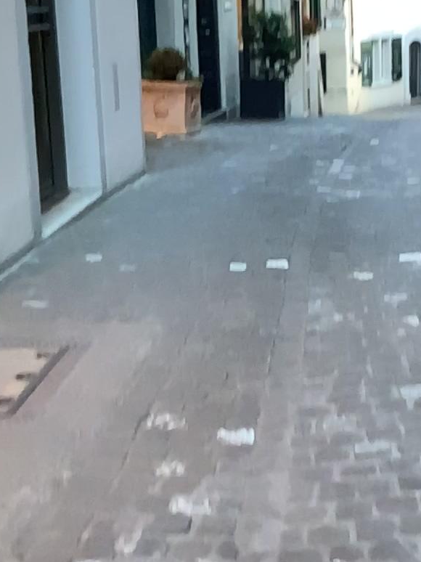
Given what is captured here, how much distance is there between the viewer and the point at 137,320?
4.49 meters

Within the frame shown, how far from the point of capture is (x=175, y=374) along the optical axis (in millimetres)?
3850

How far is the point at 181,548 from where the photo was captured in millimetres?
2652

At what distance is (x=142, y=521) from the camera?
2798 mm
